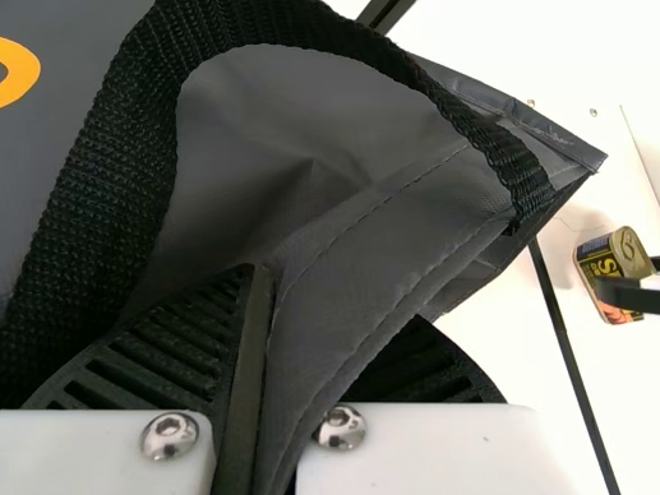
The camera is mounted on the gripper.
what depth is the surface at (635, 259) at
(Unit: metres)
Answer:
0.513 m
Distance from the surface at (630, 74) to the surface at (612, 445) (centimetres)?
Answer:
46.3 cm
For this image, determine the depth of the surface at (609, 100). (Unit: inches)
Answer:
27.7 in
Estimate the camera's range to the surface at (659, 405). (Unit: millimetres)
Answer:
538 mm
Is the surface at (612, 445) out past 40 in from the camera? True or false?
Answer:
False
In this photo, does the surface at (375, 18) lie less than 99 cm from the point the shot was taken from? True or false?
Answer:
True
